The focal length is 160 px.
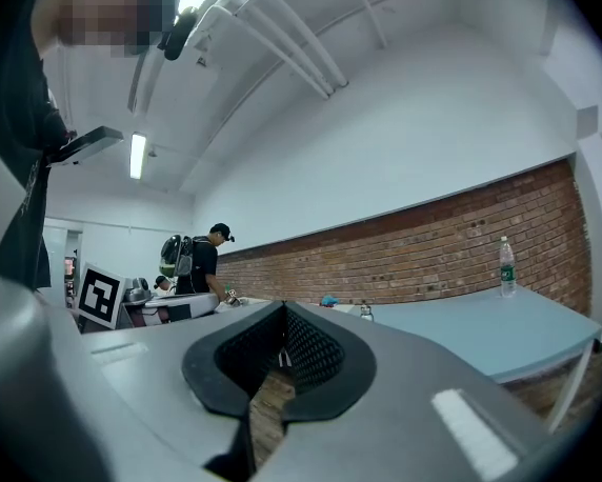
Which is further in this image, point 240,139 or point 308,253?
point 240,139

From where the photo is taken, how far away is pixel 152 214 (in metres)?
2.647

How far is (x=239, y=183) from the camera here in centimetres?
210.0

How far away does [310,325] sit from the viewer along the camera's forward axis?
3.25 inches

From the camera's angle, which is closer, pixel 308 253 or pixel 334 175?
pixel 334 175

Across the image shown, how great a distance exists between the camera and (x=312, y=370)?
7.7cm

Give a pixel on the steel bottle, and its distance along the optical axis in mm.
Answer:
(365, 309), 767 mm

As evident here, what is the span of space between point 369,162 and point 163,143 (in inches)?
116.45

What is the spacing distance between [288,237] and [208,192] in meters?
2.421

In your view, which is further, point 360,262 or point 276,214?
point 276,214

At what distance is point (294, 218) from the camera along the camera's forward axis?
4.864 feet

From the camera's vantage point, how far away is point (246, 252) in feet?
7.092

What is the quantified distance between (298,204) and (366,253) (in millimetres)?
736

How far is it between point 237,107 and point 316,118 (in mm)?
1035

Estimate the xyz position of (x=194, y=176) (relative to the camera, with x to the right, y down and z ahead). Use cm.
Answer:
(-223.8, -134.9, 273.4)

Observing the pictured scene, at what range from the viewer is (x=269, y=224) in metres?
1.682

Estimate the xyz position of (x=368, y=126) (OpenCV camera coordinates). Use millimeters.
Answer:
(557, -892, 1034)

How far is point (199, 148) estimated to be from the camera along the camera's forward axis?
2.077 meters
